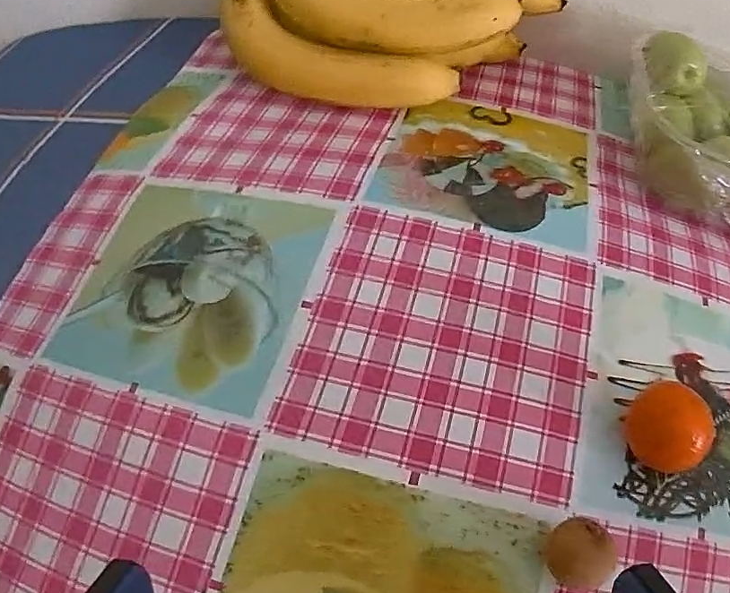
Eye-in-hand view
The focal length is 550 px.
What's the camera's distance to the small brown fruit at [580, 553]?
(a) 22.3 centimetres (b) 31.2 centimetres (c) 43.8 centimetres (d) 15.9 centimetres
(d)
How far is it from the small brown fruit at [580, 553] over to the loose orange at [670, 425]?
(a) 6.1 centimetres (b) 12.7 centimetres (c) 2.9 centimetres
(a)
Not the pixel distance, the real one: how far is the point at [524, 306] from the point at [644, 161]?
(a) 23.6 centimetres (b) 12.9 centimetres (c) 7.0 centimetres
(b)
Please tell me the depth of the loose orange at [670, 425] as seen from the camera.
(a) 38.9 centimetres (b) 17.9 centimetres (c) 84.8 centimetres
(b)
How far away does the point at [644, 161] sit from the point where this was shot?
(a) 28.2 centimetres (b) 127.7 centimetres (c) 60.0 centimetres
(a)
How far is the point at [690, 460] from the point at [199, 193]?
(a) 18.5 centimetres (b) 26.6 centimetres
(b)
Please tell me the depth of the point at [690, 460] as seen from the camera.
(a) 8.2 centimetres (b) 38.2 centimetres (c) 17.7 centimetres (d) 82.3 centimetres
(c)
